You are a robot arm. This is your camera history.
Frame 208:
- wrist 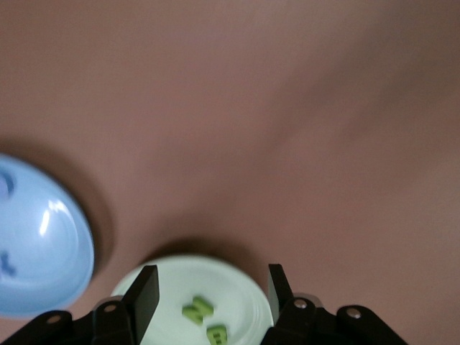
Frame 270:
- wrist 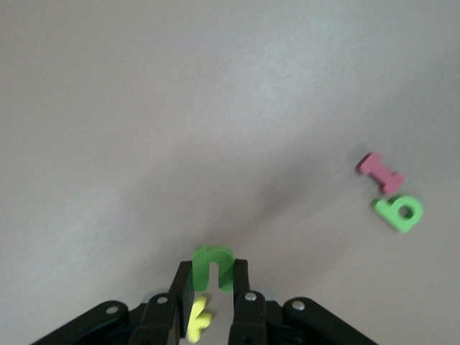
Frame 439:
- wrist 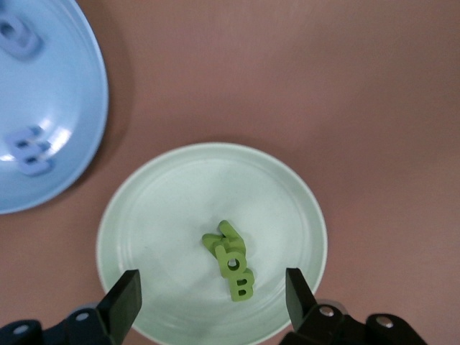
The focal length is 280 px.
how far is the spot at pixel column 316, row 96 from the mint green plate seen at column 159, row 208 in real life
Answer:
About 6.7in
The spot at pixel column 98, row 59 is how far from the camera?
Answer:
About 8.0in
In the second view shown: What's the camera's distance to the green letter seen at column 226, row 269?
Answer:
About 6.0in
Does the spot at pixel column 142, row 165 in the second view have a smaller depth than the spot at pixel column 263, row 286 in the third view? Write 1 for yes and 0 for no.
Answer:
1
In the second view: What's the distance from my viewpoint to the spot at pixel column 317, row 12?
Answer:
About 7.7in
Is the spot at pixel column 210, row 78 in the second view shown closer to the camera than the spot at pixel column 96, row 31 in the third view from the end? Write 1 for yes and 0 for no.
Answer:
1
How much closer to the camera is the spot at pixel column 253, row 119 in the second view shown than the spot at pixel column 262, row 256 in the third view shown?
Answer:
2.3in
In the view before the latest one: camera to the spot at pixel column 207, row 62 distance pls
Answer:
About 8.1in
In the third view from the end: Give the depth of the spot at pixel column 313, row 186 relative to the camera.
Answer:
About 11.7in
